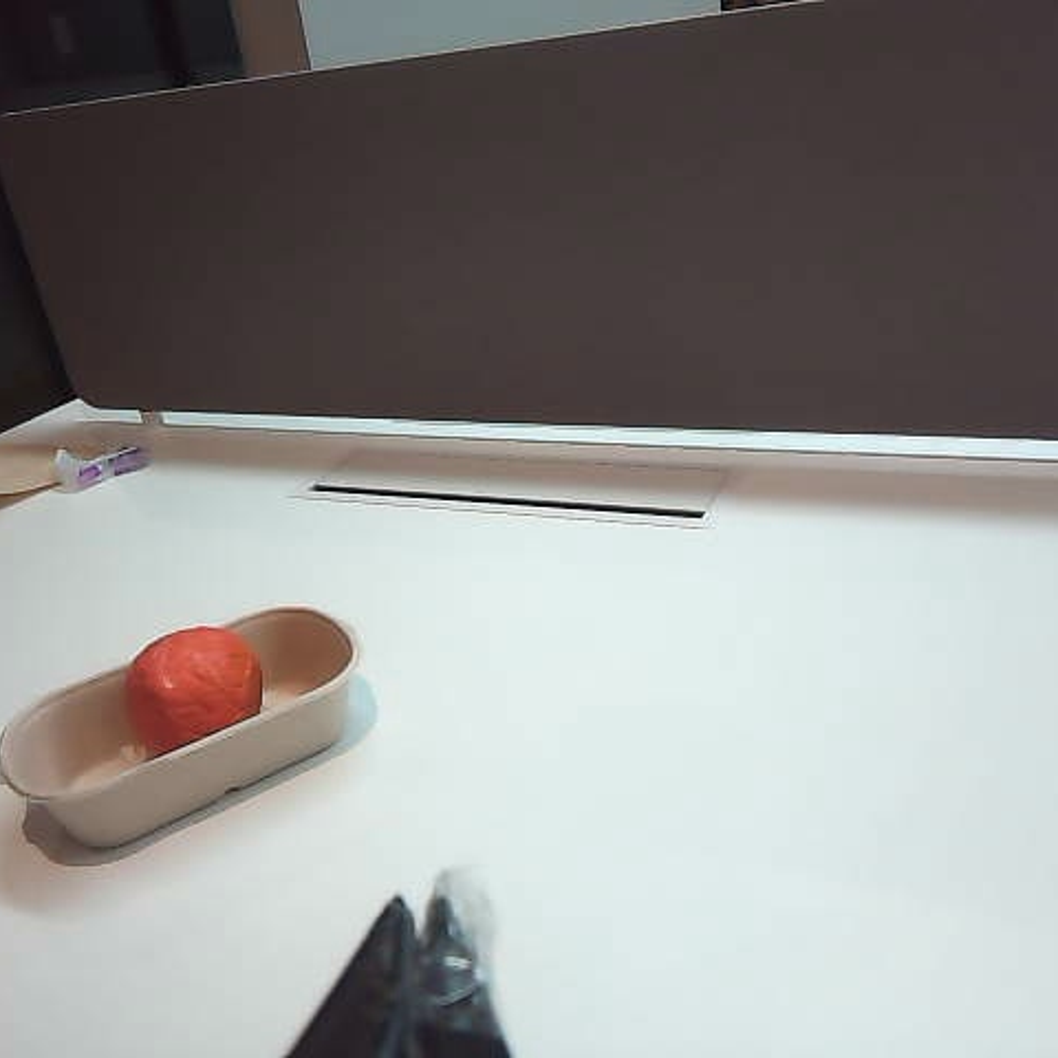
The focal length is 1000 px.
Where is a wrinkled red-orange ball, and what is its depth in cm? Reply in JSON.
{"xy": [195, 682], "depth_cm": 53.7}
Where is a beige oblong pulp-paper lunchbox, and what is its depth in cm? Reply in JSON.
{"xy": [69, 750], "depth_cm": 56.9}
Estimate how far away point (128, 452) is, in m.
1.057
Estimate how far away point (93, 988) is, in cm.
43.8
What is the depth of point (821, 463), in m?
0.849
